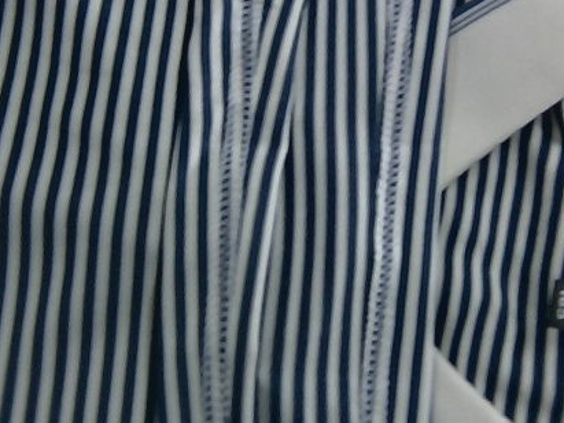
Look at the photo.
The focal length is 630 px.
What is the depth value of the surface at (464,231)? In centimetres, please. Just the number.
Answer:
18.7
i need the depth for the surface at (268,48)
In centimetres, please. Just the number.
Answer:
18.2
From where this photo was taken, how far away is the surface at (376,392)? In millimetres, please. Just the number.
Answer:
174
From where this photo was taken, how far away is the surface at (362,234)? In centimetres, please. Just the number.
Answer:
17.8
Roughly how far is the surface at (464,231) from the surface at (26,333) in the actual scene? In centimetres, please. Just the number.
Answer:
12.5
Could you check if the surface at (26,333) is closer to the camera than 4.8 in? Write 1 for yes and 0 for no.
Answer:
0
